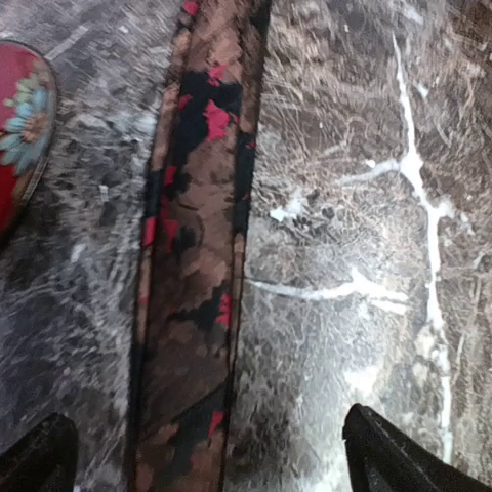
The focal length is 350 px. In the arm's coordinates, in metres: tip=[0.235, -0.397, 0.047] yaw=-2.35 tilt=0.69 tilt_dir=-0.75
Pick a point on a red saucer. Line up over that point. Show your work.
Red saucer: pixel (17, 89)
Where the gripper would land: (213, 416)
Gap right in the picture ≈ -0.104 m
Gap up in the picture ≈ 0.157 m
Picture right, in the arm's axes = (cos(yaw), sin(yaw)) = (cos(-2.35), sin(-2.35)) = (-0.703, -0.711)
Picture up, in the arm's axes = (-sin(yaw), cos(yaw)) = (0.711, -0.703)
Move = gap right × picture right + gap up × picture up = -0.104 × (-0.703, -0.711) + 0.157 × (0.711, -0.703) = (0.185, -0.036) m
New position = tip + move = (0.235, -0.397) + (0.185, -0.036) = (0.420, -0.433) m
Distance to move = √(0.185² + (-0.036)²) = 0.188 m
Lined up already (within 0.02 m)? 0.188 ≥ 0.02, so no
